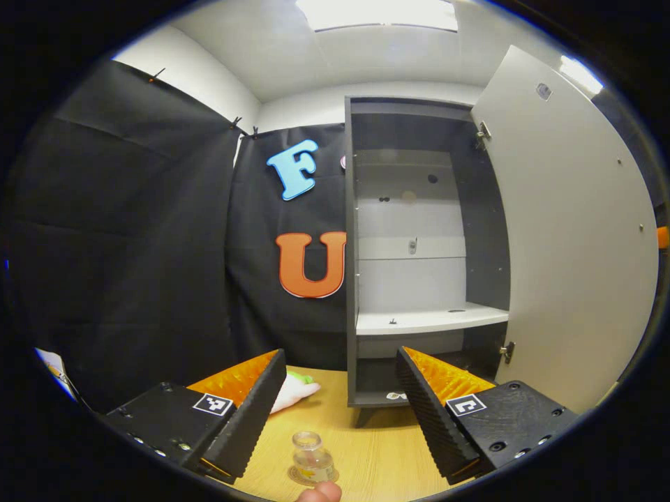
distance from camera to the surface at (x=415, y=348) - 63 centimeters.
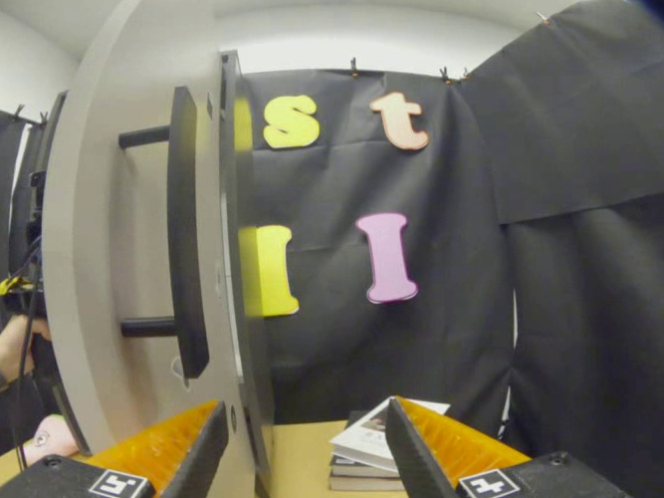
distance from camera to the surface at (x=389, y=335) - 83 centimeters.
